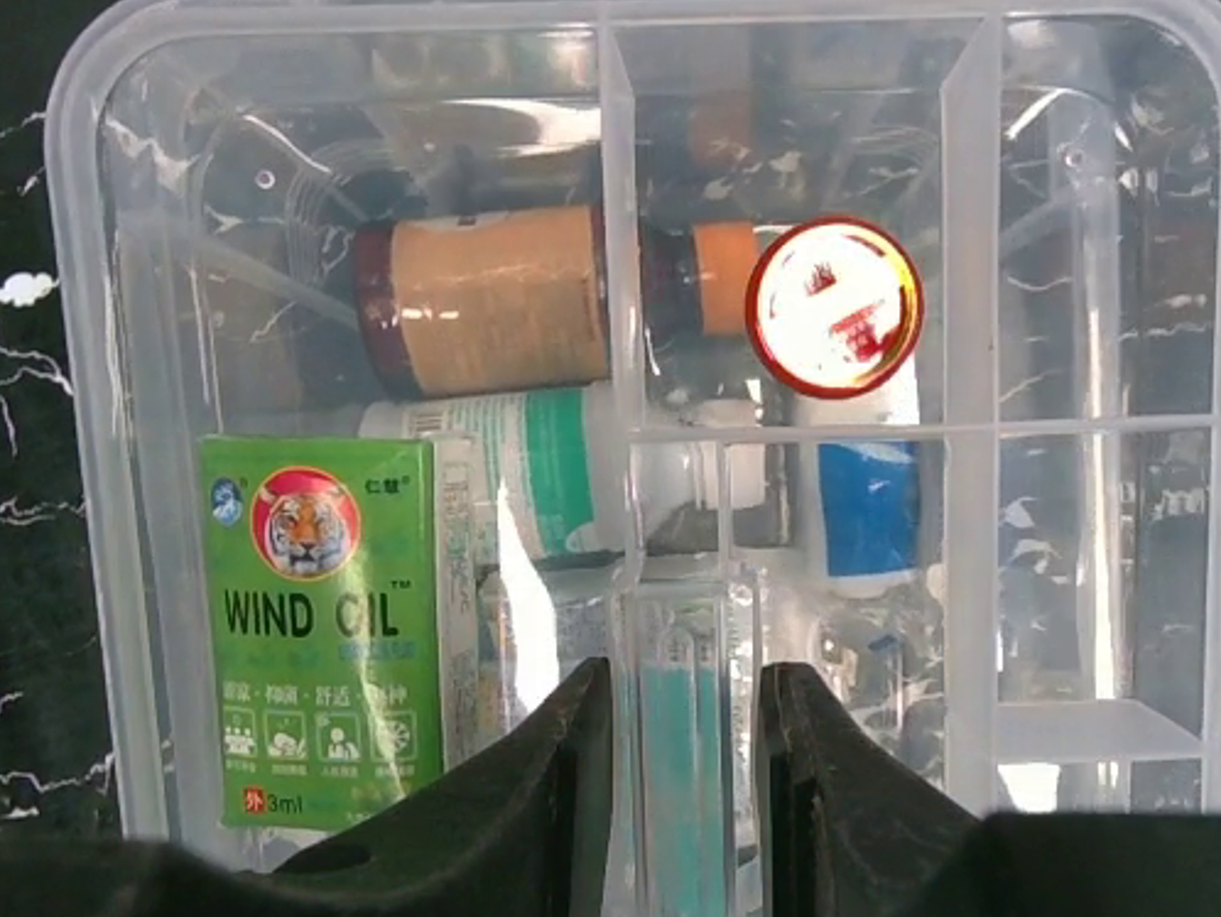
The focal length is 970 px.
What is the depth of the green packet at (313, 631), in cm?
13.2
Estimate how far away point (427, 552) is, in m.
0.128
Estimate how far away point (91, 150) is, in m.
0.129
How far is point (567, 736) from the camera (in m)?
0.105
